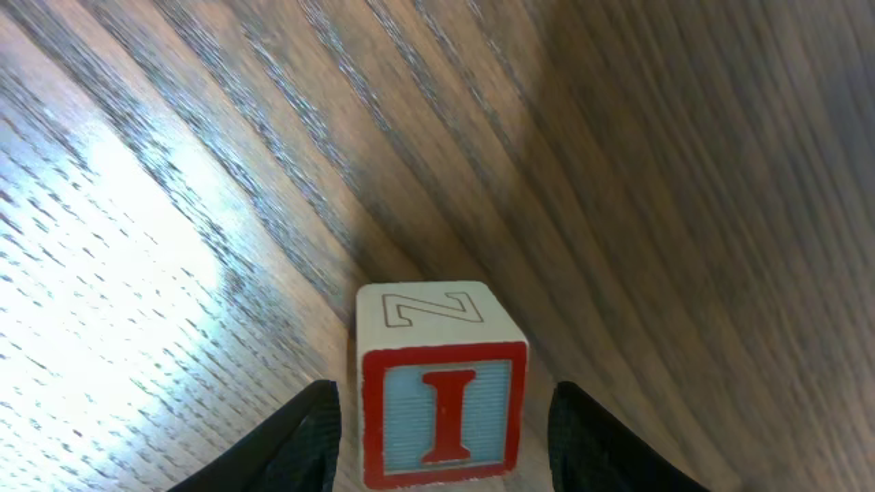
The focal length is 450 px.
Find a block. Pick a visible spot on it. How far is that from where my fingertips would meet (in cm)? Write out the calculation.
Where the fingertips would meet: at (436, 403), depth ≈ 9.5 cm
Block: at (442, 342), depth ≈ 7.7 cm
Forward = object depth − fingertip depth = 7.7 − 9.5 = -1.8 cm
Right of the fingertips ≈ 0.1 cm
Down from the fingertips ≈ -1.7 cm
Total distance = √(forward² + right² + down²) = √((-1.8)² + 0.1² + (-1.7)²) = 2.5 cm
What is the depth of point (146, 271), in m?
0.092
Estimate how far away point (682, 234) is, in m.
0.115
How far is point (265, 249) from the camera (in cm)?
9.6
